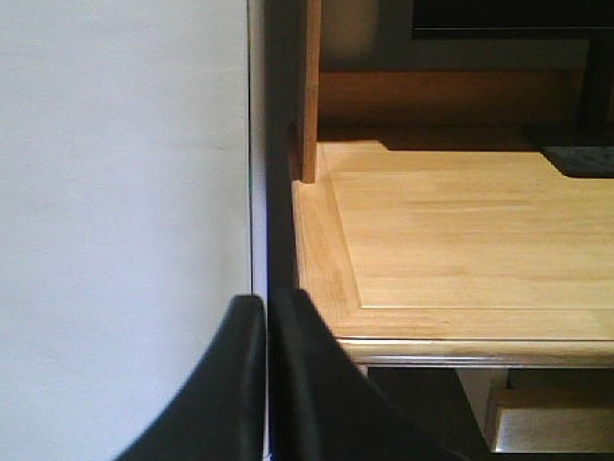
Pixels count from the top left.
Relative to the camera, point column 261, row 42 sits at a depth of 0.71 m.
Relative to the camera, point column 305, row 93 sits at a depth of 0.72 m.
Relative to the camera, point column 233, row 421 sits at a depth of 0.08 m.
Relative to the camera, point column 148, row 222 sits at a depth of 0.78 m.
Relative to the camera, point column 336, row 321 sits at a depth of 0.53 m.
